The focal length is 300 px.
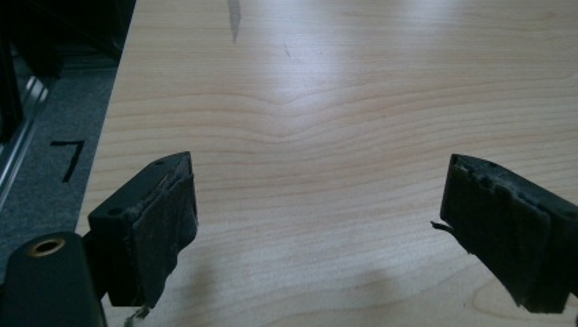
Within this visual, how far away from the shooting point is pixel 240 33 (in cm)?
21.1

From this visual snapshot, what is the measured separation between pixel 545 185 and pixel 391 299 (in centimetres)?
10.8

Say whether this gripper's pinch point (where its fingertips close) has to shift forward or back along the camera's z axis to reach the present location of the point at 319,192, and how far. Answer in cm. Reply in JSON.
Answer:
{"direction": "forward", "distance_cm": 2.1}

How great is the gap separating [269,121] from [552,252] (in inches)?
4.90

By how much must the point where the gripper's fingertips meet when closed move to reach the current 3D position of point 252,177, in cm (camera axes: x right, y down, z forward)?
(-2.6, -0.1, 2.3)

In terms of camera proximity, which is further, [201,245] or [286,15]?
[286,15]

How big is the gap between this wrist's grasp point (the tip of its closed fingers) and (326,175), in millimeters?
29

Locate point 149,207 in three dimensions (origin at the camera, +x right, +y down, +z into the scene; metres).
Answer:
(-0.032, 0.010, 0.068)

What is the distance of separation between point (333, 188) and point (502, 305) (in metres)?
0.078

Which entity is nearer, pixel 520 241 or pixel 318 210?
pixel 520 241

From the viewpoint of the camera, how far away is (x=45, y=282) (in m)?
0.052

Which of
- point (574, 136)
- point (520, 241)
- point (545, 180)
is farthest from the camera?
point (574, 136)

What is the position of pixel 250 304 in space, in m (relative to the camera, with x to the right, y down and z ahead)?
(-0.014, 0.050, 0.104)

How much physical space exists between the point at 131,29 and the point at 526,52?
29.7 cm

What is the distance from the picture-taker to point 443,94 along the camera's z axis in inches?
7.40

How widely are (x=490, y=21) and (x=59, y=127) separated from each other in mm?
1298

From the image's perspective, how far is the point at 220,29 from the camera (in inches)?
8.33

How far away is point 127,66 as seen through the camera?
0.582 feet

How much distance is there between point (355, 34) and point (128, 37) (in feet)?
0.524

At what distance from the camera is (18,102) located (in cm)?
106.6

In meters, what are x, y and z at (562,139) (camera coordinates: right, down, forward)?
(0.160, -0.014, 0.172)

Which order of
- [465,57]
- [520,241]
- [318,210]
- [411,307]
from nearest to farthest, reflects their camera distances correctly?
[520,241] → [411,307] → [318,210] → [465,57]

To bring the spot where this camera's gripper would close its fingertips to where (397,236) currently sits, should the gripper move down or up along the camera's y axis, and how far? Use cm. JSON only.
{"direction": "down", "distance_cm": 2.3}

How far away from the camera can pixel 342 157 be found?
0.488ft

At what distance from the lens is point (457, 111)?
0.179m

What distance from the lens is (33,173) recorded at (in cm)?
94.2
